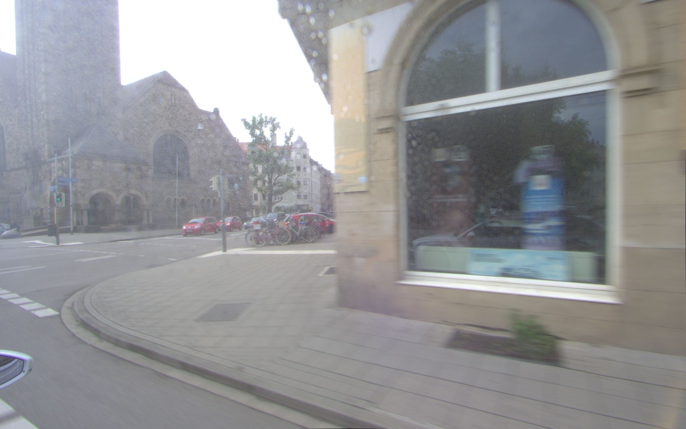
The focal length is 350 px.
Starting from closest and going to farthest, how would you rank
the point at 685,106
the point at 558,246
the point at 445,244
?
the point at 685,106 < the point at 558,246 < the point at 445,244

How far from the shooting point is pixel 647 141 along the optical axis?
10.6 ft

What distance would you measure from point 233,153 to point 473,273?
63061 millimetres

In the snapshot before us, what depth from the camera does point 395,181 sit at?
4.50 m

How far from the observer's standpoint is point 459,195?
15.6 feet

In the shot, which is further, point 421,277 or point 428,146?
point 428,146

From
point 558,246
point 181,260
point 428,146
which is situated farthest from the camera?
point 428,146

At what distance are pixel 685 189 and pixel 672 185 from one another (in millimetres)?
90

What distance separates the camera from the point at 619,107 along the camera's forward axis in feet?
11.6

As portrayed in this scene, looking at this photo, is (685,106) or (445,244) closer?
(685,106)

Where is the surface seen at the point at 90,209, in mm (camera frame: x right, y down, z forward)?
(-27546, -1175, 38228)

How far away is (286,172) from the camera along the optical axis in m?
79.6

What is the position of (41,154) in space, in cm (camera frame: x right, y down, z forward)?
(-3053, -643, 3546)

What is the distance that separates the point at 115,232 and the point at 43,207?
446 inches

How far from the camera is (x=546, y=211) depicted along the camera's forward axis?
4.10m

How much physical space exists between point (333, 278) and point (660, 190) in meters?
5.00

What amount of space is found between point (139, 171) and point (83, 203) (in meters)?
6.11

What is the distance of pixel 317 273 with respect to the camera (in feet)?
25.2

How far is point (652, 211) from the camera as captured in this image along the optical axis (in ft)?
10.6

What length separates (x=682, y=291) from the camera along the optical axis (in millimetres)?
3123

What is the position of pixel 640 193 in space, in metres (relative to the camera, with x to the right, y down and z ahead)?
(2.76, -0.24, 3.25)

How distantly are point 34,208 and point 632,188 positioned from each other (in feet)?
157

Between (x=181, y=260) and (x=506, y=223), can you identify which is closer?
(x=506, y=223)
